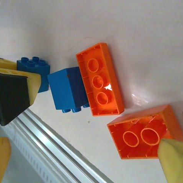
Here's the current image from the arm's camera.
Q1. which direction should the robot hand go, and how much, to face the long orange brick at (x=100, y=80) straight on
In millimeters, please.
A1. 15 mm right, 19 mm up.

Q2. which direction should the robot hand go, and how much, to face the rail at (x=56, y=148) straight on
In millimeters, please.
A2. 44 mm left, 117 mm down.

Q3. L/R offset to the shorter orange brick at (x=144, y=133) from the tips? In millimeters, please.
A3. 44 mm right.

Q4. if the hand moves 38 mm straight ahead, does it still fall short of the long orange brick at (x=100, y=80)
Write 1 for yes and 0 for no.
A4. 1

